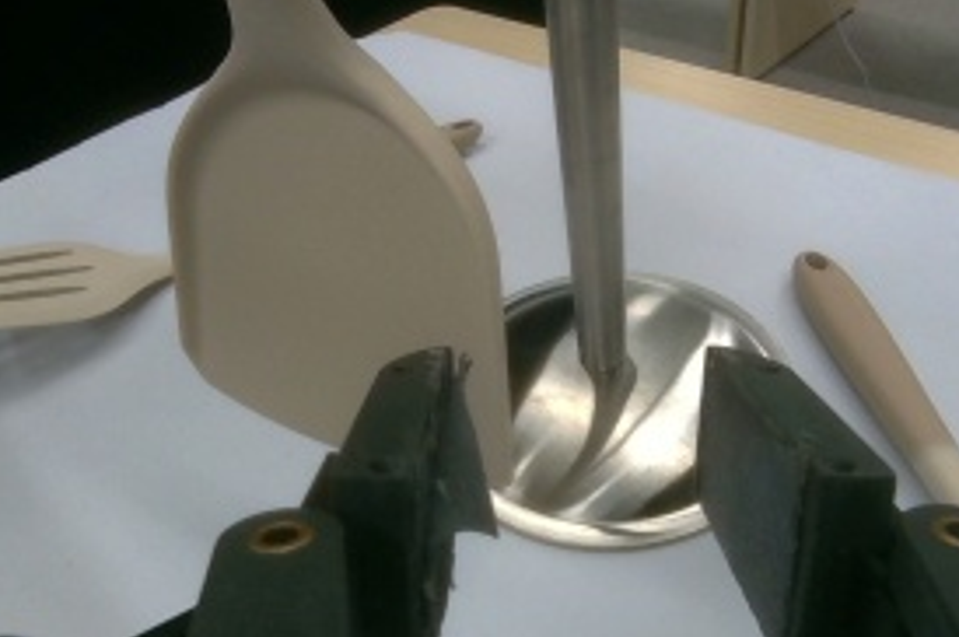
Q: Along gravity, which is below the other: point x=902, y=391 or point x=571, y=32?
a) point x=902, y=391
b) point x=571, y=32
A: a) point x=902, y=391
